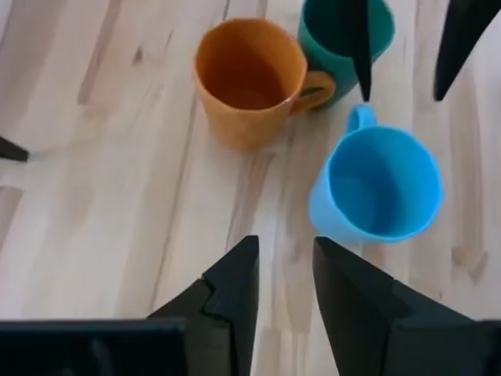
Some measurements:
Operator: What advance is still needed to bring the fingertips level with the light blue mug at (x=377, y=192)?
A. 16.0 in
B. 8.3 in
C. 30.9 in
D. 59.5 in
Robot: B
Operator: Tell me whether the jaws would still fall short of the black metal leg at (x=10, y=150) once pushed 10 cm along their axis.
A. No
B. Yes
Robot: B
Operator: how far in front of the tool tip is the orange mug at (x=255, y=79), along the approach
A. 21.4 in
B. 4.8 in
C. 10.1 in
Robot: C
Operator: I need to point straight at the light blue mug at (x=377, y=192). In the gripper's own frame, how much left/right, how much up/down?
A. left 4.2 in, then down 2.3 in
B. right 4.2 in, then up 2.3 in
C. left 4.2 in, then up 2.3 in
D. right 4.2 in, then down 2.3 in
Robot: D
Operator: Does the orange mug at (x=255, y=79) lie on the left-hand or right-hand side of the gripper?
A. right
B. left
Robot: B
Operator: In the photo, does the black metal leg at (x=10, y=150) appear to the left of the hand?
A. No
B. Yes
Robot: B
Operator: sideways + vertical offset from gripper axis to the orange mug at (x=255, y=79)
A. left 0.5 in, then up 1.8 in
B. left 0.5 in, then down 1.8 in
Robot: A
